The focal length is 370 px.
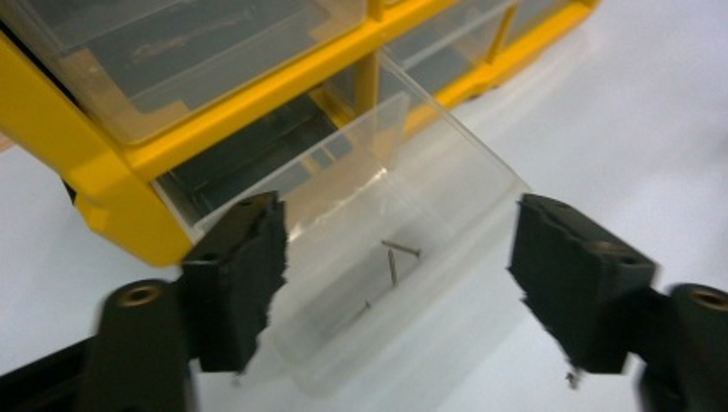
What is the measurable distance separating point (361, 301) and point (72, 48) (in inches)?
7.17

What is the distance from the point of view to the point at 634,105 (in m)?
0.303

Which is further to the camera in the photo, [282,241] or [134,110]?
[134,110]

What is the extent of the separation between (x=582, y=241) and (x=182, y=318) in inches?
3.10

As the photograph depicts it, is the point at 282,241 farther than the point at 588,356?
Yes

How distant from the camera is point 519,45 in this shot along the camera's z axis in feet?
0.965

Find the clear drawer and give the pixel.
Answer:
(430, 198)

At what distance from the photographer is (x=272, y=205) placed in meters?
0.095

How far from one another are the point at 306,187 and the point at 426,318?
0.363 ft

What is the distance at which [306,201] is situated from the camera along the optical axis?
203 mm

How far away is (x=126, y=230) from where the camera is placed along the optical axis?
0.142m

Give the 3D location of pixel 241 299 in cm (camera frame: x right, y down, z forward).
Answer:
(-2.5, 1.9, 7.4)

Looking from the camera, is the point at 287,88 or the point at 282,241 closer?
the point at 282,241

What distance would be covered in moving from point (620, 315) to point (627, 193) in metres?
0.246

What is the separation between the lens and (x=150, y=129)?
0.132 m

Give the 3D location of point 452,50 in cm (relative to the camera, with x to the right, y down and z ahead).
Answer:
(5.6, -9.9, 23.6)

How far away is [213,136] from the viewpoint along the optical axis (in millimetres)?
148

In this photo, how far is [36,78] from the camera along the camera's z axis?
0.092 m
